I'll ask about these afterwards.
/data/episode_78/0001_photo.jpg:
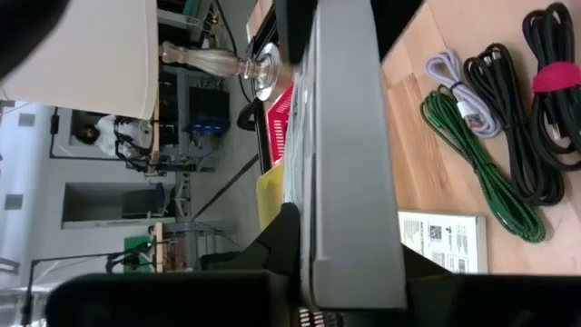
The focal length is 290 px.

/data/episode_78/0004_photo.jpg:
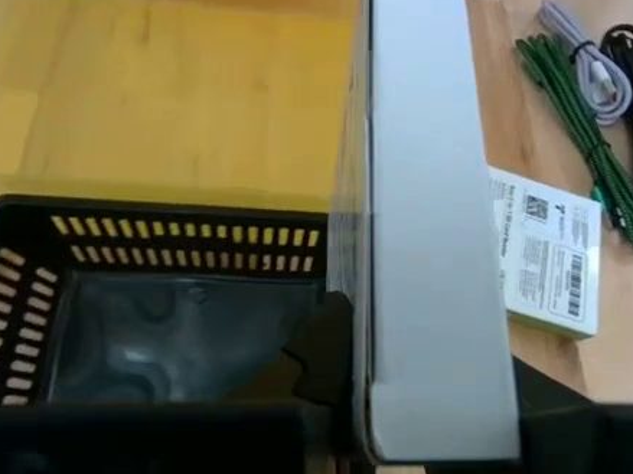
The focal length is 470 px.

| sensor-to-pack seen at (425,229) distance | 0.06 meters |
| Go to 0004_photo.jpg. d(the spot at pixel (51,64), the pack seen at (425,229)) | 0.30 meters |
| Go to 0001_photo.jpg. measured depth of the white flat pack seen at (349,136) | 0.06 meters |
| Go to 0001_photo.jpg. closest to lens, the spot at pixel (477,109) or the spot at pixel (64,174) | the spot at pixel (477,109) |
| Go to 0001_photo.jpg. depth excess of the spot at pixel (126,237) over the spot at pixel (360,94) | 4.10 meters |
